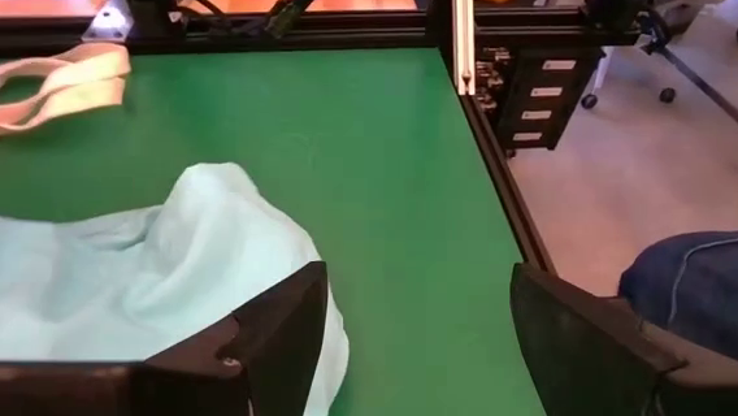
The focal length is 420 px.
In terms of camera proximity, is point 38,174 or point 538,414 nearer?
point 538,414

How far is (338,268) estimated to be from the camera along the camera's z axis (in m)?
0.33

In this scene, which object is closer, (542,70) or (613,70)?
(542,70)

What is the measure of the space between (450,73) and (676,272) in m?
0.32

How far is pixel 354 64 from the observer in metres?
0.53

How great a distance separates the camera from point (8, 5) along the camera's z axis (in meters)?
0.56

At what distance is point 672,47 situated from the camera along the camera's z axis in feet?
7.08

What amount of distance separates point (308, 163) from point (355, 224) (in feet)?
0.28

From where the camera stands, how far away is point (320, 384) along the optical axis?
24.9cm

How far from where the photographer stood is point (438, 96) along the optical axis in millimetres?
487

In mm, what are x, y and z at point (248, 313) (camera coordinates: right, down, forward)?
(-21, 19, 75)

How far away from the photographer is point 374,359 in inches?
11.29

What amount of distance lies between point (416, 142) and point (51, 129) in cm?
37.4

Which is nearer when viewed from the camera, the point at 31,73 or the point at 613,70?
the point at 31,73

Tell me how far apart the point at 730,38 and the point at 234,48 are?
2.81m

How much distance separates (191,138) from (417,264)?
26.3cm

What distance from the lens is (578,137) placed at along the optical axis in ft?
5.49

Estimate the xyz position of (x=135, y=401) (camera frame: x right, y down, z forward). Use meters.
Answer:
(-0.021, 0.017, 0.037)

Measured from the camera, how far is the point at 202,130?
1.420ft

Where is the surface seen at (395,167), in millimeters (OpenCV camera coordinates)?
(26, -40, 410)

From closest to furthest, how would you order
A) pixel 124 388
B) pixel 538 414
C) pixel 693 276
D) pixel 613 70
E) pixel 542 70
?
pixel 124 388, pixel 538 414, pixel 693 276, pixel 542 70, pixel 613 70

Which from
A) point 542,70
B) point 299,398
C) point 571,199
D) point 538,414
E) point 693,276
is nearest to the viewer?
point 299,398

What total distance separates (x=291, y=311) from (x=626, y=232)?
1557 millimetres
